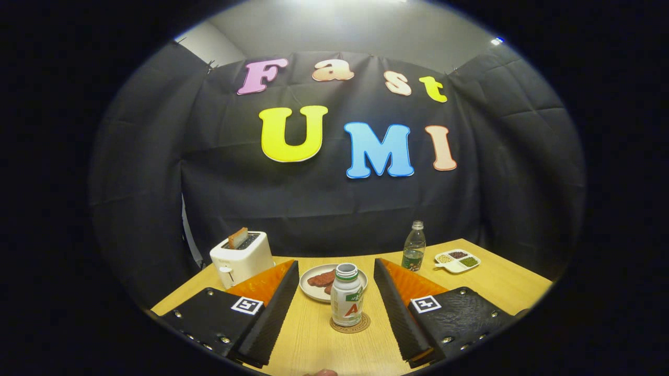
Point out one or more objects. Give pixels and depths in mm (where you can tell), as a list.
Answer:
- round cork coaster (353, 329)
- white plate (313, 284): 420 mm
- white toaster (241, 259): 316 mm
- clear green bottle (414, 253)
- wooden table (501, 293)
- small white bottle (346, 300): 191 mm

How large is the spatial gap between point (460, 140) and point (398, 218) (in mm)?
691

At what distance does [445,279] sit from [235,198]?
89.3 centimetres

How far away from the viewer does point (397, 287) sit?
0.290 ft

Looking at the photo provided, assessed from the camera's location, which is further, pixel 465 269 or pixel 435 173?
pixel 435 173

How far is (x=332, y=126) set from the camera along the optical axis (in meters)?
0.714

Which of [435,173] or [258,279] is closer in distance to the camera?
[258,279]

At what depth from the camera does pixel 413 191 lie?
2.463 feet

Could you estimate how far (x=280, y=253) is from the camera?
696 millimetres

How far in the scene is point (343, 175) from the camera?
72.0 centimetres

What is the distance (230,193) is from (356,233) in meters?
0.611

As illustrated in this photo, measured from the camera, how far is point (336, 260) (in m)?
0.612

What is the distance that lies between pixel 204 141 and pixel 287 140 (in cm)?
46.2

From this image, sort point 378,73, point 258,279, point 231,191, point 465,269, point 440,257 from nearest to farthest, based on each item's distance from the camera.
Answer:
point 258,279, point 465,269, point 440,257, point 231,191, point 378,73

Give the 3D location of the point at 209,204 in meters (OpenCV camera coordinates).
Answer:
(-0.628, 0.081, 0.631)

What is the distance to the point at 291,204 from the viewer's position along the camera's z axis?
69.7 centimetres

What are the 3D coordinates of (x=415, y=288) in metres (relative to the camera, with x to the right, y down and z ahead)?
(0.050, 0.074, 0.084)

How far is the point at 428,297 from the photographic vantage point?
63 mm
